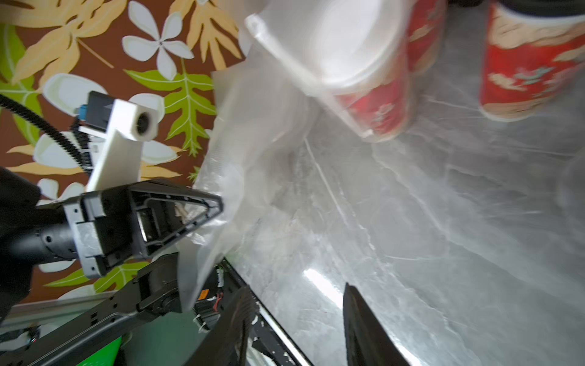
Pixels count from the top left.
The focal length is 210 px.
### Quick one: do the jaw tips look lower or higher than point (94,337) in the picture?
Higher

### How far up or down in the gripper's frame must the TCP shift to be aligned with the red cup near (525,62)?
Up by 3.7 inches

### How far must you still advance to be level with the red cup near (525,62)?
4.7 inches

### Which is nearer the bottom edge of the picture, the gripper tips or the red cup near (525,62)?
The gripper tips

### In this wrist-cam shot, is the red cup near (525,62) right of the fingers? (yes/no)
Yes

